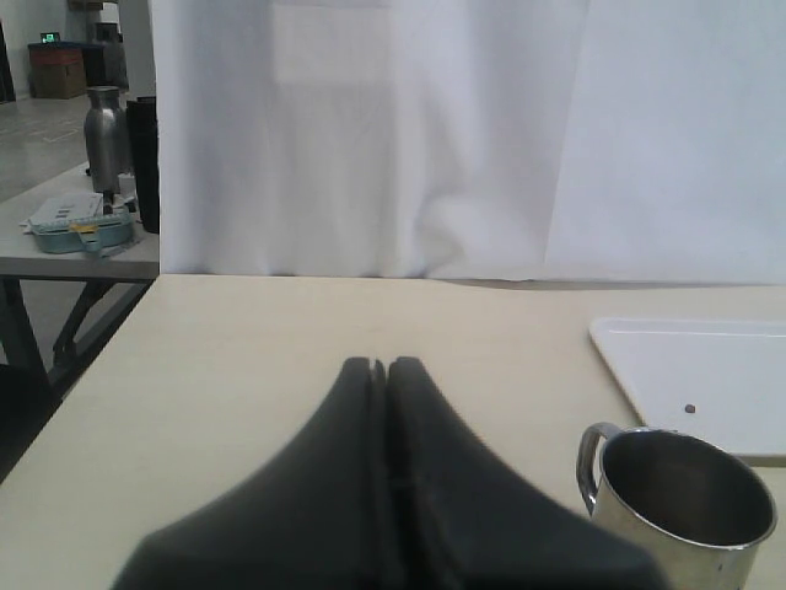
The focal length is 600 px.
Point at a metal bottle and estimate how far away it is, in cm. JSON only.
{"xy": [105, 123], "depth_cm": 102.3}
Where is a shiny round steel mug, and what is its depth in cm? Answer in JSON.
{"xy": [672, 494], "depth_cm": 32.8}
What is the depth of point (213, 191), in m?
0.686
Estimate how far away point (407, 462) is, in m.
0.080
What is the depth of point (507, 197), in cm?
67.5
